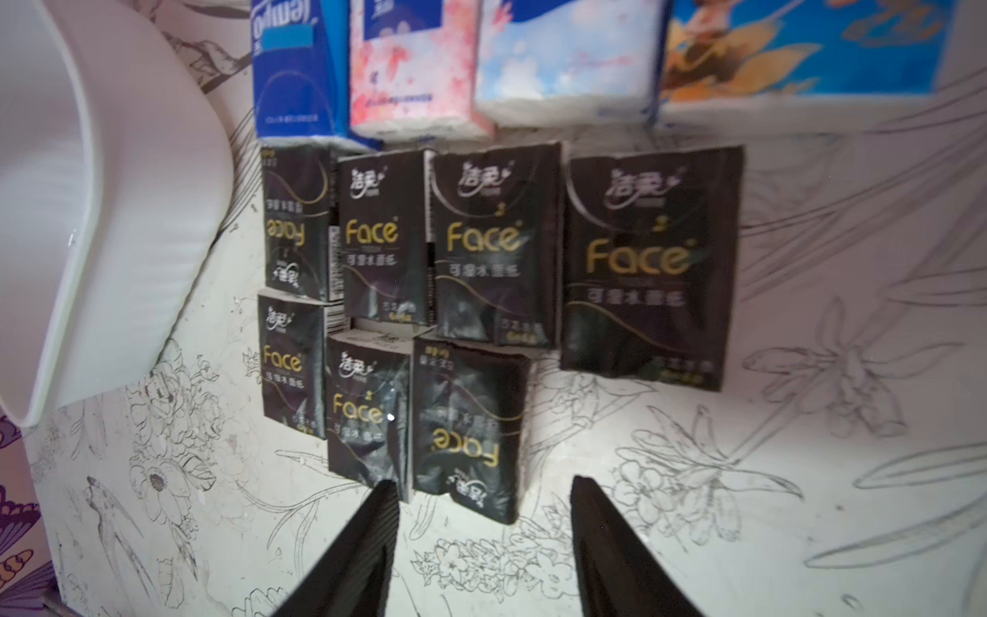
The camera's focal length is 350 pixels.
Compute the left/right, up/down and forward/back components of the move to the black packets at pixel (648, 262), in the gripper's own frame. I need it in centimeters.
Right by 4.5 centimeters, up by 5.3 centimeters, forward by 3.0 centimeters.

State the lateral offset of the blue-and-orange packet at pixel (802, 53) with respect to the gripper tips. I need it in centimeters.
Right by 6.8 centimeters.

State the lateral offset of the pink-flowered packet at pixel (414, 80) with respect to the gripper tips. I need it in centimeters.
Left by 2.5 centimeters.

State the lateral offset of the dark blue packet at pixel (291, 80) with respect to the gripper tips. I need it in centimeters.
Left by 7.8 centimeters.

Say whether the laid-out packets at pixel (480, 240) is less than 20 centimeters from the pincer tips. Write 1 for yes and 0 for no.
1

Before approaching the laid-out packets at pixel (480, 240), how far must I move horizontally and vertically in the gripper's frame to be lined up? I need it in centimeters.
Left by 0.2 centimeters, up by 5.3 centimeters.

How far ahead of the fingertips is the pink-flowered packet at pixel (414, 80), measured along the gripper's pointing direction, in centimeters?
7.1 centimeters.

